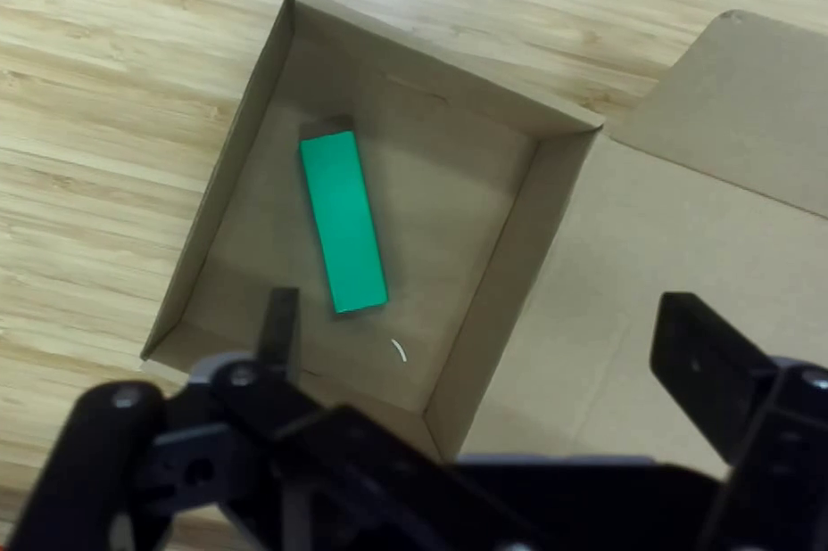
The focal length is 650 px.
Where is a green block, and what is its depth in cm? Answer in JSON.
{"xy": [329, 152], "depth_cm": 32.6}
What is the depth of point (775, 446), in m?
0.09
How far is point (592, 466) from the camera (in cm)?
9.6
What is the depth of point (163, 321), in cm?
29.6
